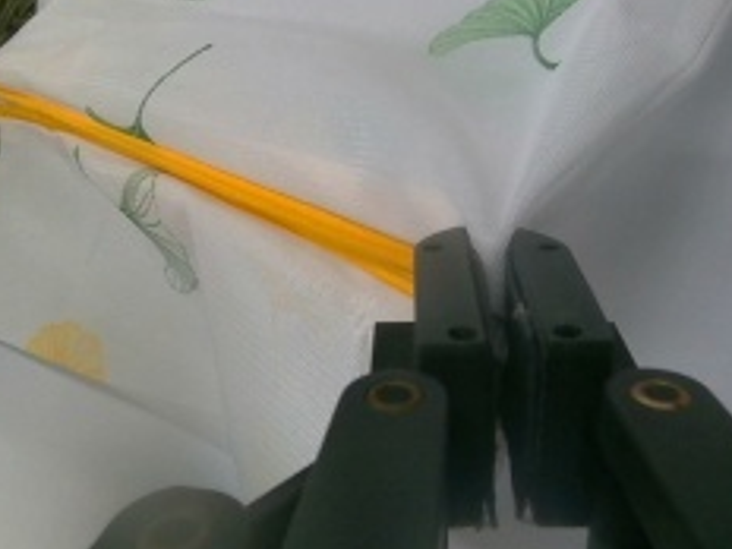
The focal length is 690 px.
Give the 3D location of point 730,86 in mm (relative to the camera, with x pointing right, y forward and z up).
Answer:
(90, 161, 47)

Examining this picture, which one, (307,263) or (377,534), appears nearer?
(377,534)

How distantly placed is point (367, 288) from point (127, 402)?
0.14 m

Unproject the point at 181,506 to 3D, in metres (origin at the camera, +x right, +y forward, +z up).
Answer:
(-0.015, 0.060, -0.019)

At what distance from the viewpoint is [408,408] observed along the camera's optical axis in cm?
6.9

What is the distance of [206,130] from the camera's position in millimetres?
199

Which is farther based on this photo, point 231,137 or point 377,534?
point 231,137

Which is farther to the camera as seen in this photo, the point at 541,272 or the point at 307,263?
the point at 307,263

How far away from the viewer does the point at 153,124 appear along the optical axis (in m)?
0.21

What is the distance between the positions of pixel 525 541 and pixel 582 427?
91 millimetres

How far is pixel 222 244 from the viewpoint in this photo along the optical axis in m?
0.18

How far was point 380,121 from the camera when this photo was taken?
0.556ft

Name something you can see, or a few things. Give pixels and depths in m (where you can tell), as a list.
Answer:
- bag [541,99]
- orange zipper [200,178]: 0.192 m

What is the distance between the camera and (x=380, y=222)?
0.503ft

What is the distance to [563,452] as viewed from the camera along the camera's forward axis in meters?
0.08

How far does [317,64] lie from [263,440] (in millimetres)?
103

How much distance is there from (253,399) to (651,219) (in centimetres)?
10.6

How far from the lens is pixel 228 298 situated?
180mm
